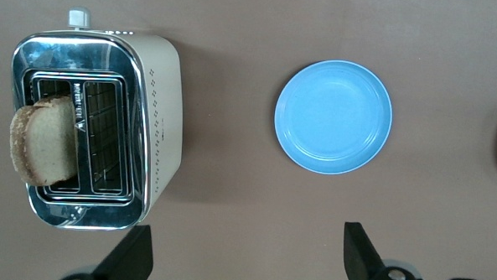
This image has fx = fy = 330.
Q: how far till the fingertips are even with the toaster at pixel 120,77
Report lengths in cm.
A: 21 centimetres
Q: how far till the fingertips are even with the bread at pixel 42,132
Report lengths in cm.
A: 19 centimetres
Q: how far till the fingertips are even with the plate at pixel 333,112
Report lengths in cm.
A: 40 centimetres
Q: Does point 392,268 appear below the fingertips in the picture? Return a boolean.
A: true
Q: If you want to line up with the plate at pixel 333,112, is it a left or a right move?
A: right
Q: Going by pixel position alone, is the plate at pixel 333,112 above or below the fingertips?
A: above
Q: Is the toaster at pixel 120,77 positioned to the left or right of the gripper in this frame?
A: left
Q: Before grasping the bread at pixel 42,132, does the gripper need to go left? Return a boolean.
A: true
